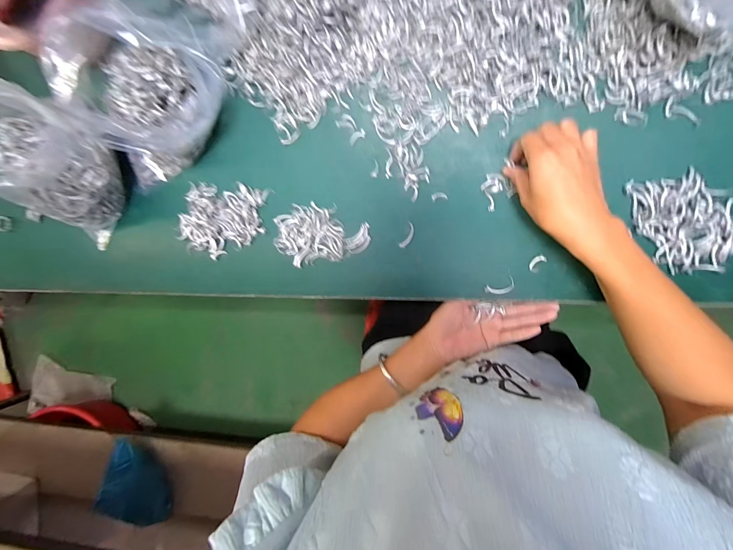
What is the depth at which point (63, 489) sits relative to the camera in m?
1.06

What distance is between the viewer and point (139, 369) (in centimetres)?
128.5

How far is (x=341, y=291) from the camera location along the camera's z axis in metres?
0.38

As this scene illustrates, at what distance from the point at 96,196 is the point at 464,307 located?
0.46 m

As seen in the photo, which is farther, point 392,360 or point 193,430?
point 193,430

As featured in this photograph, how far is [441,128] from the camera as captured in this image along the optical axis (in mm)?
358

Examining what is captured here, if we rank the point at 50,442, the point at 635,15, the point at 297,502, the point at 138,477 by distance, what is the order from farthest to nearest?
the point at 50,442
the point at 138,477
the point at 635,15
the point at 297,502

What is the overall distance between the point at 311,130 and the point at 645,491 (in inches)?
17.24

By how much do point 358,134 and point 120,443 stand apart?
3.682 feet

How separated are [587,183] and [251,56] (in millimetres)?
397

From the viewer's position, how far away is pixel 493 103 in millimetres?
347

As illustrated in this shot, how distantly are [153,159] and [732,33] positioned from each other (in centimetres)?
65.0

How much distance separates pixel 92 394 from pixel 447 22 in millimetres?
1654

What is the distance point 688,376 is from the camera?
271 mm

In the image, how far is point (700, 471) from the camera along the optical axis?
237mm

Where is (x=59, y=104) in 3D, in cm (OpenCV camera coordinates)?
(-30.6, -17.0, 30.8)

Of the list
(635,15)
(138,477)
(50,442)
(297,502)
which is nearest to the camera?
(297,502)

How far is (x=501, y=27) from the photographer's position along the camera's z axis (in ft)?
1.12

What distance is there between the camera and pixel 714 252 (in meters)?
0.32

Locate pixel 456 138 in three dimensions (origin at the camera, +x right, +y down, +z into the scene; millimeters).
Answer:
(104, -157, 357)

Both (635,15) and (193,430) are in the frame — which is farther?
(193,430)

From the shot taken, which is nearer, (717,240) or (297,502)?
(297,502)

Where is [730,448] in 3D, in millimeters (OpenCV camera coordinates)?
(273, 130, 232)
